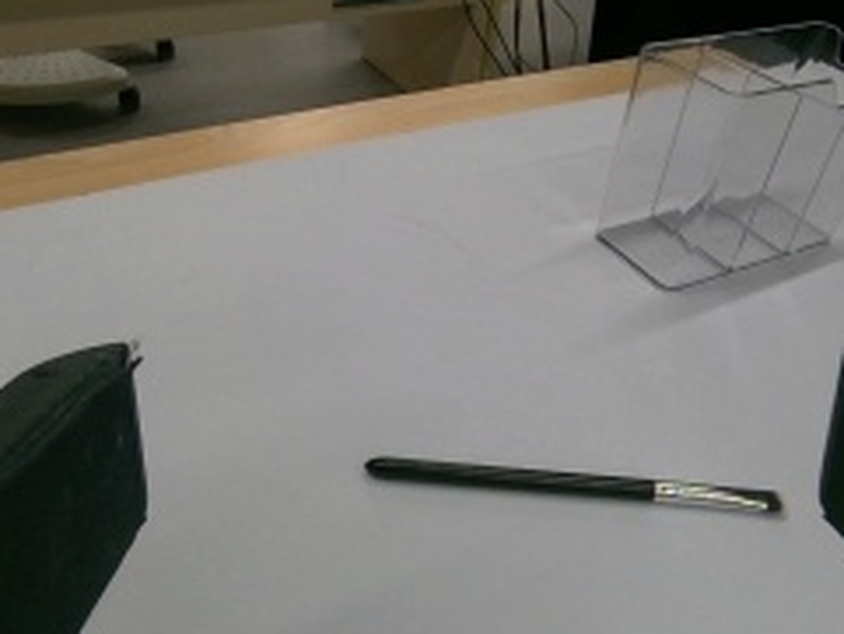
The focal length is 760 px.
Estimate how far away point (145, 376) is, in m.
0.302
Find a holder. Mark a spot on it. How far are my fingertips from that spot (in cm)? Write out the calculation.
Where the fingertips would meet: at (468, 379), depth ≈ 11.4 cm
Holder: at (754, 124), depth ≈ 31.7 cm
Ahead = object depth - fingertip depth = 31.7 - 11.4 = 20.3 cm
Right of the fingertips ≈ 13.7 cm
Down from the fingertips ≈ -9.3 cm
Straight-line distance = √(ahead² + right² + down²) = √(20.3² + 13.7² + (-9.3)²) = 26.2 cm
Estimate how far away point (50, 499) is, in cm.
7.2
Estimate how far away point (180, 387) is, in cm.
29.9
